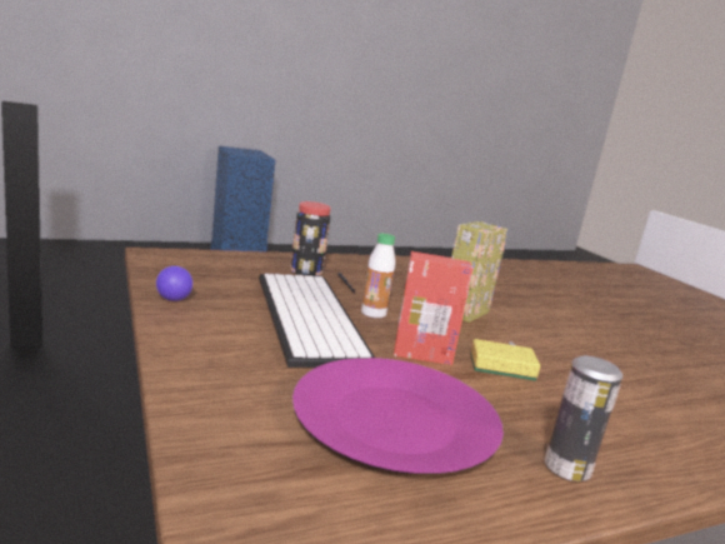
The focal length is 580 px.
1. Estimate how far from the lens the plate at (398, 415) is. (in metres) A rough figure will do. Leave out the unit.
0.71
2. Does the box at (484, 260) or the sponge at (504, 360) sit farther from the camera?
box
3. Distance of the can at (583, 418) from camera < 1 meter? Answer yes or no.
Yes.
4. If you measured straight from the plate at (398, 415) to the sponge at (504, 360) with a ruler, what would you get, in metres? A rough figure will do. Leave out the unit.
0.23
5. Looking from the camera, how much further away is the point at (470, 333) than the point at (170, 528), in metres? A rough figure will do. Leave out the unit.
0.53
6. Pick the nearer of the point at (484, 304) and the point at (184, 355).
point at (184, 355)
